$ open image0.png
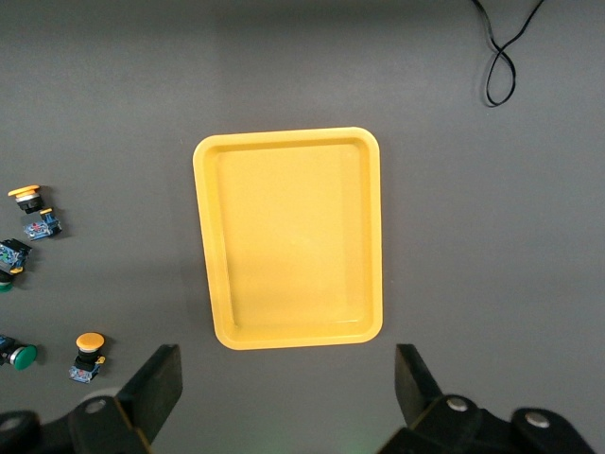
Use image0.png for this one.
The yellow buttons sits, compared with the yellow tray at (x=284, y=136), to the left in the photo.
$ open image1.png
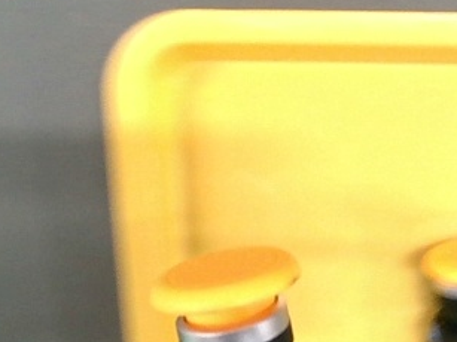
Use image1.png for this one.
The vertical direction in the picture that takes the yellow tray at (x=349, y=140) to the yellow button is down.
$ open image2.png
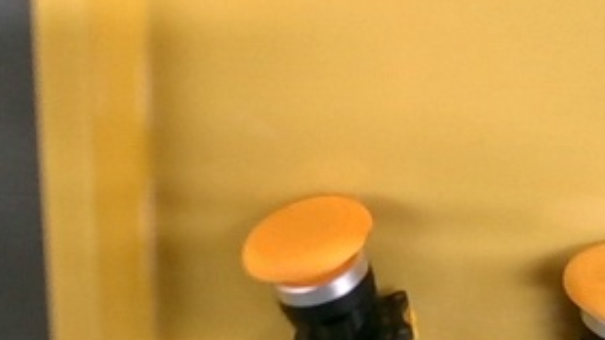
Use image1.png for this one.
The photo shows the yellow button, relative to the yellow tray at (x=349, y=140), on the left.
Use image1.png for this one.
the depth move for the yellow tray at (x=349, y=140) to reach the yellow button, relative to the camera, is closer
